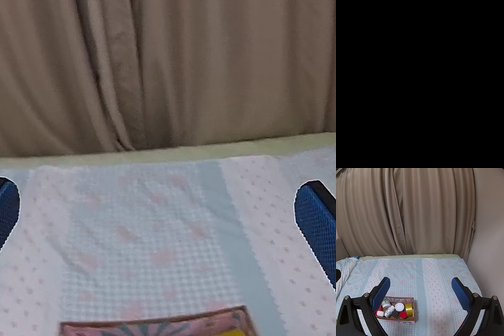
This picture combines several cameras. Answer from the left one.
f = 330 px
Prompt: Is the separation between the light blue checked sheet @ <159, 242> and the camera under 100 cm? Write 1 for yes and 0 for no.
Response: 1

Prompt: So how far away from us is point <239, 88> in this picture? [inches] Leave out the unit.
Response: 39.7

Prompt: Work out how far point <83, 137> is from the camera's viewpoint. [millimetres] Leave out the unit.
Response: 1053

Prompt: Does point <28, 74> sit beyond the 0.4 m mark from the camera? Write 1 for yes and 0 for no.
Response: 1

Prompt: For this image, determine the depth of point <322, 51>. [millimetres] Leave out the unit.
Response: 967

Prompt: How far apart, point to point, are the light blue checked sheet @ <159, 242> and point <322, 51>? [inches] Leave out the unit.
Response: 31.3

